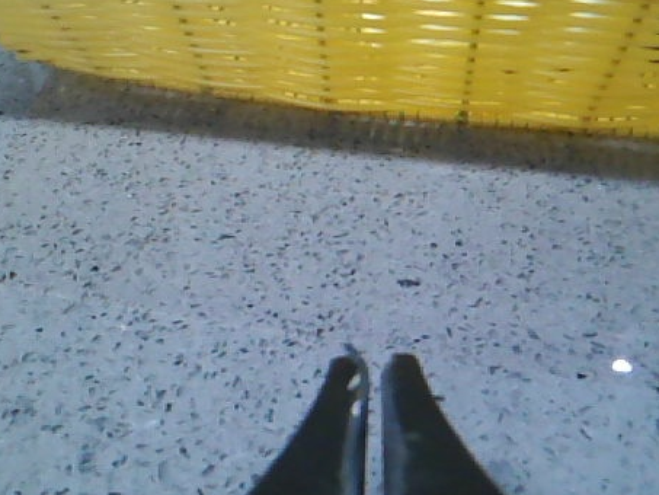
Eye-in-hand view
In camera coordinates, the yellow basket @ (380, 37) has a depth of 8 inches.
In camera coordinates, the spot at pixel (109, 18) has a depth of 9 inches.
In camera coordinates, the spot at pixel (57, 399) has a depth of 7 inches.
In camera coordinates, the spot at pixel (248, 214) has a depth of 9 inches.
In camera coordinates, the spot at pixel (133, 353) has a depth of 7 inches.
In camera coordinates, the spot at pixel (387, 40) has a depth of 8 inches.
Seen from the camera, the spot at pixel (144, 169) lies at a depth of 9 inches.
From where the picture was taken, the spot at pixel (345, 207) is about 9 inches away.
